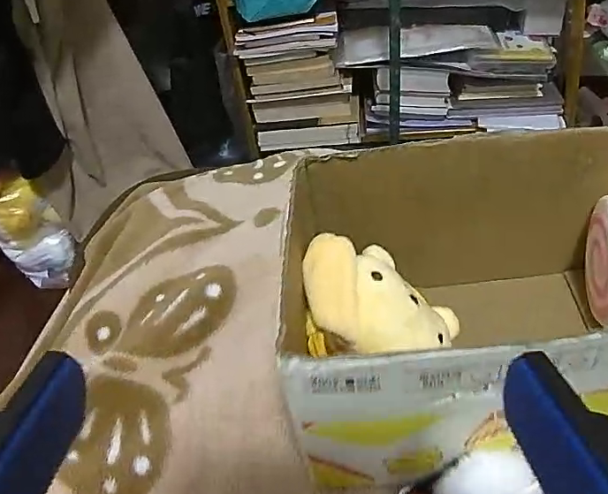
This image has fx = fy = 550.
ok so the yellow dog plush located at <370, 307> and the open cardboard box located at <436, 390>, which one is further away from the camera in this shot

The yellow dog plush

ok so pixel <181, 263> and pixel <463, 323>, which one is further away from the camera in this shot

Pixel <181, 263>

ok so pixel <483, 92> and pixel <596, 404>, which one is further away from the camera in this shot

Pixel <483, 92>

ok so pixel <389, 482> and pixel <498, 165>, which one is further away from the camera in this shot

Pixel <498, 165>

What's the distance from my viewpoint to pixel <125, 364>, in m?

0.361 metres

